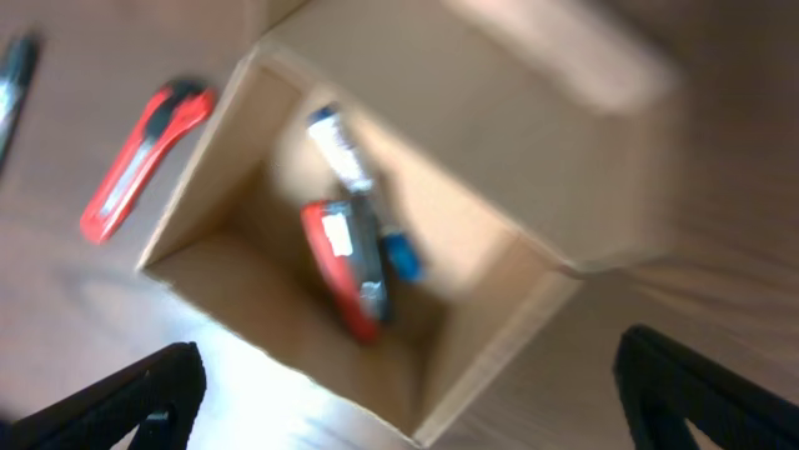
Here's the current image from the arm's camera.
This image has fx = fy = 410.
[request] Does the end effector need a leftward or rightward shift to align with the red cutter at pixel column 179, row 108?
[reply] left
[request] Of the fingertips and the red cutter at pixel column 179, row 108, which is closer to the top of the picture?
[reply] the red cutter at pixel column 179, row 108
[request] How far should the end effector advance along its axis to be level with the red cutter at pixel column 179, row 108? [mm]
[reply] 223
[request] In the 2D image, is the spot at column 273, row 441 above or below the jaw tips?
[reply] below
